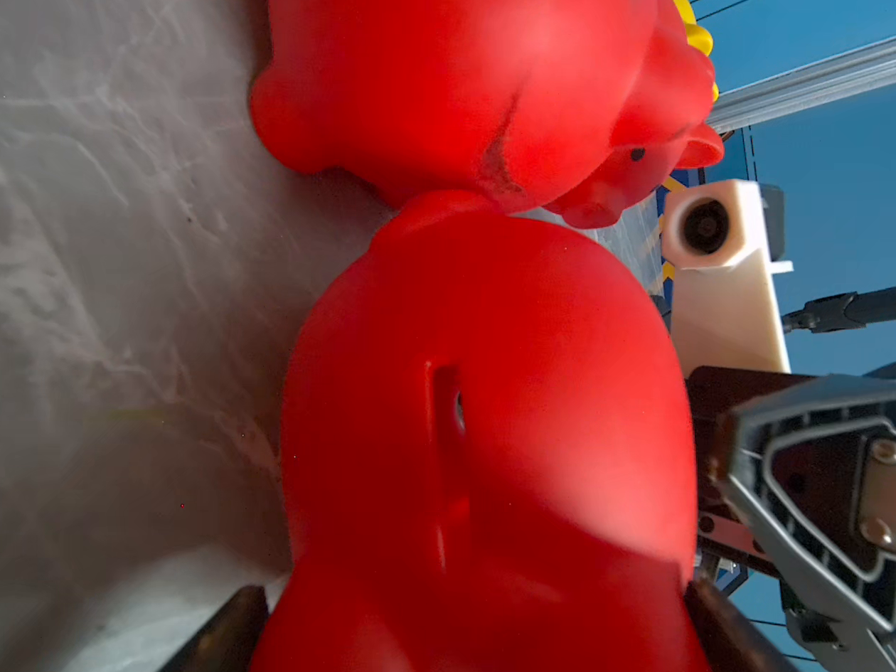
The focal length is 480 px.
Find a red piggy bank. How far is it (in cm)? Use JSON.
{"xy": [486, 60], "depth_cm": 10.3}
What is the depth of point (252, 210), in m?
0.133
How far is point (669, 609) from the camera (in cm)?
7.8
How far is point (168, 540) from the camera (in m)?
0.106
